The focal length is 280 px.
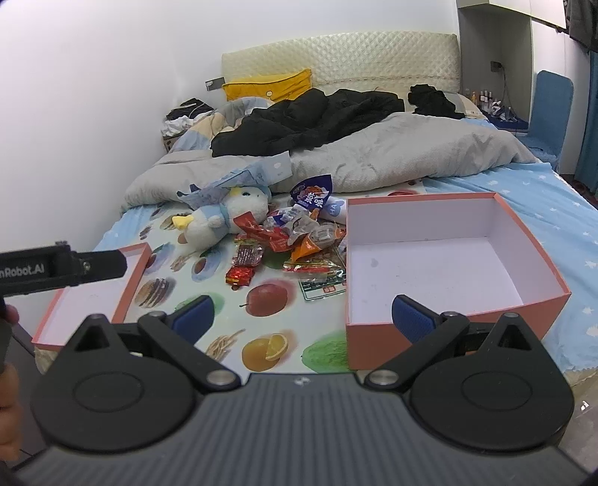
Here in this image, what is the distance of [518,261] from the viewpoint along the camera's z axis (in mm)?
405

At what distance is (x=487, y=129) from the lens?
0.761 m

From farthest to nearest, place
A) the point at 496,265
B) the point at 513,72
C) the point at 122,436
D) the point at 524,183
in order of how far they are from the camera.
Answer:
the point at 513,72 > the point at 524,183 > the point at 496,265 > the point at 122,436

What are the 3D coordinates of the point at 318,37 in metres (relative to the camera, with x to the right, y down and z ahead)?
(0.111, -1.392, 1.638)

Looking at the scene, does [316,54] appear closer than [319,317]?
No

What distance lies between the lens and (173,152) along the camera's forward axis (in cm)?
130.3

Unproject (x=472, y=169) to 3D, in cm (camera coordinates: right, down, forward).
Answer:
(54.5, -20.0, 76.2)

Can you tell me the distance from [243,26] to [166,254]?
6.248ft

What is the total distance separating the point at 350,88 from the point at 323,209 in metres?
1.540

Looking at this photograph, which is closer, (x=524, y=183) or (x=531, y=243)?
(x=531, y=243)

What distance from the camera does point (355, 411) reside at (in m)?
0.046

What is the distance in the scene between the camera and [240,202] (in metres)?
0.658

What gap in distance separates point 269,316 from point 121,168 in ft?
4.859

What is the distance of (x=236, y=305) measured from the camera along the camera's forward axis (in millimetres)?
513

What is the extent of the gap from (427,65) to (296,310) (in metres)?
1.995

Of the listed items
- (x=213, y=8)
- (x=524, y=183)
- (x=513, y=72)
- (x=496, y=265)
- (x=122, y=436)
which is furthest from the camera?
(x=213, y=8)

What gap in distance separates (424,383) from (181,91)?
8.364 feet

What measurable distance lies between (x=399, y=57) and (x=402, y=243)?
1718mm

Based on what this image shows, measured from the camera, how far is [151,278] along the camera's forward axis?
60.6 cm

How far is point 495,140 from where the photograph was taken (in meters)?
0.739

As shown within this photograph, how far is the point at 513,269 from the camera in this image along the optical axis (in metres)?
0.424

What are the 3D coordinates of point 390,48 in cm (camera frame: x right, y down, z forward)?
(61.8, -131.1, 160.2)
